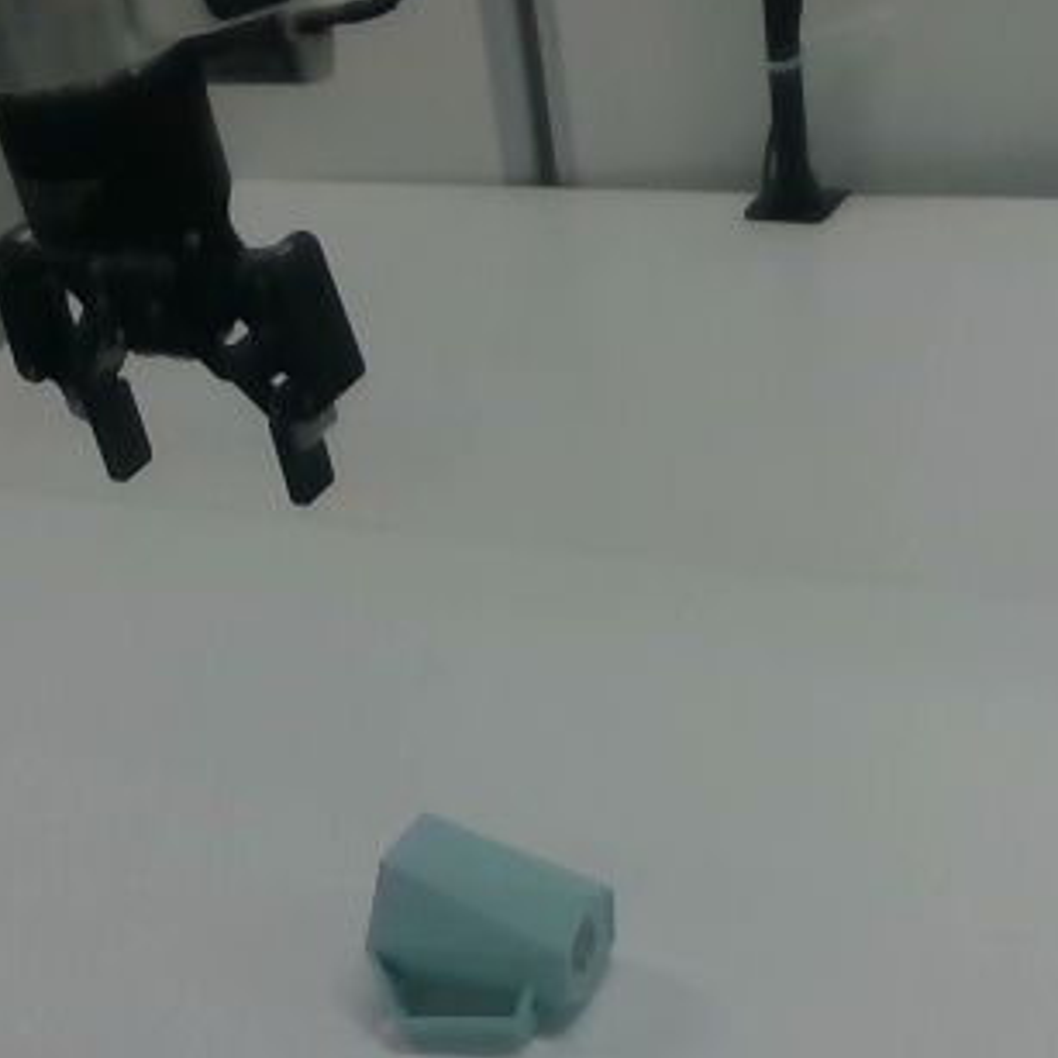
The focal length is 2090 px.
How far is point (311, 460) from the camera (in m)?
0.78
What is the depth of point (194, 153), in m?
0.72
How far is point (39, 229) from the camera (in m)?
0.74
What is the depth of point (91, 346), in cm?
78.7
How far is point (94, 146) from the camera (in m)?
0.71
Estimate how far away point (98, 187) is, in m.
0.71
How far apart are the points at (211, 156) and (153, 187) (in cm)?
2.8
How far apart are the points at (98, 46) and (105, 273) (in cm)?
10.1
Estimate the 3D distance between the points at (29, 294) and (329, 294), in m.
0.13
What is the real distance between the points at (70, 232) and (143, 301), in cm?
3.9
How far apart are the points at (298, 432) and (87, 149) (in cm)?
12.7
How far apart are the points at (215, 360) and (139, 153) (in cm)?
8.1
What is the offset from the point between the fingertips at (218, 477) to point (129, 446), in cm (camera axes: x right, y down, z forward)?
-3.8, -1.4, 1.7
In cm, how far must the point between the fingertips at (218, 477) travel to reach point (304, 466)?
5.3
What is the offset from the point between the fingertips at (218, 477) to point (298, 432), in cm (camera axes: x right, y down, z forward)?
3.5, -1.2, -4.7
